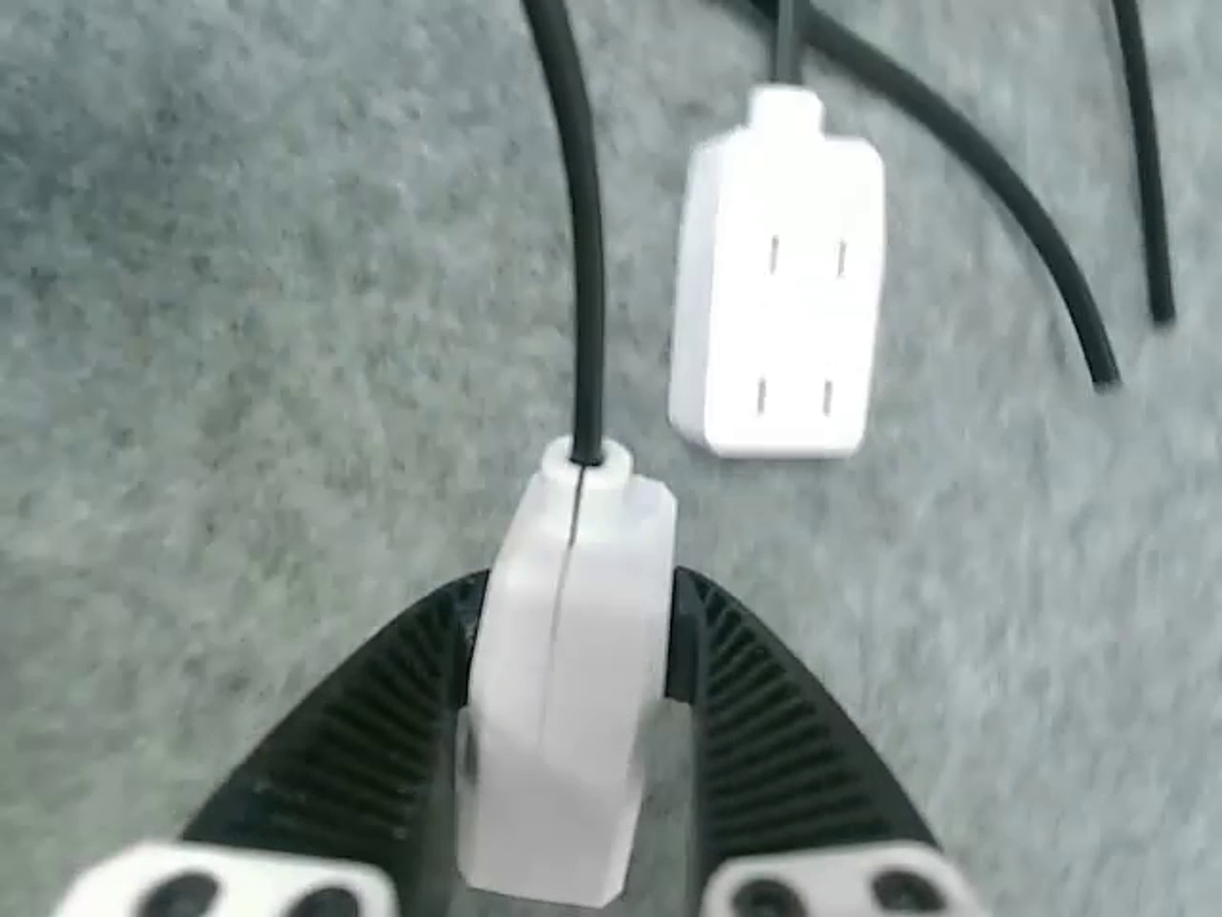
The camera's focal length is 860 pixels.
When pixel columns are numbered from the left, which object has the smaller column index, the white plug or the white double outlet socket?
the white plug
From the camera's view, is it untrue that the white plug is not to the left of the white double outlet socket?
yes
